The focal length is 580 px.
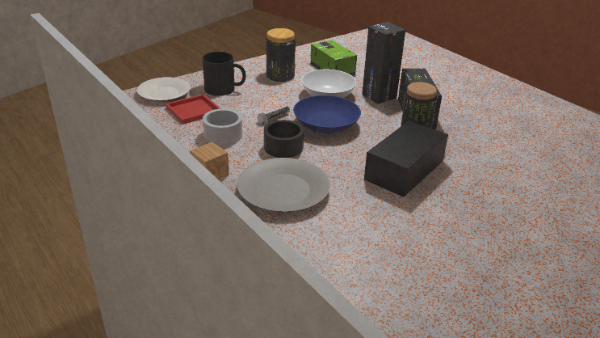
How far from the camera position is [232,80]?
62.70 inches

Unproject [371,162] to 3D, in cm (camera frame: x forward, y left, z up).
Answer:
(123.4, -15.1, 1.3)

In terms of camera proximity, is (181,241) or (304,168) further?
(304,168)

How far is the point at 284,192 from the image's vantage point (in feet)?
3.985

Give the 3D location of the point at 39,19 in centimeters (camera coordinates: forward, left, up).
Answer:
(135.4, 60.0, 34.6)

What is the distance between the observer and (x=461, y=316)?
94.7cm

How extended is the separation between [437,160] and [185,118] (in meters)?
0.621

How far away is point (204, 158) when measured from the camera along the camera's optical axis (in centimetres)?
121.5

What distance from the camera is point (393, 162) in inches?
47.09

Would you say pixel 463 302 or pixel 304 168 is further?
pixel 304 168

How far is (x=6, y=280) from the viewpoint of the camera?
2.208 metres

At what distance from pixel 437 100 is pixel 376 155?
30.1cm

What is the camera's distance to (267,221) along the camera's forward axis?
1.142m

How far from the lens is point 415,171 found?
1218 mm

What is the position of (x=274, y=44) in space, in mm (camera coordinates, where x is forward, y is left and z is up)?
(1608, 71, 342)

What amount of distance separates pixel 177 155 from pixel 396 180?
20.05 inches

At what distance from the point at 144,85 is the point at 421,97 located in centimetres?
75.4

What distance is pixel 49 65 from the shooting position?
4.537ft

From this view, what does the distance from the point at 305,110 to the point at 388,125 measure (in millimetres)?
214

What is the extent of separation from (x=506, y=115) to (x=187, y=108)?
842 mm
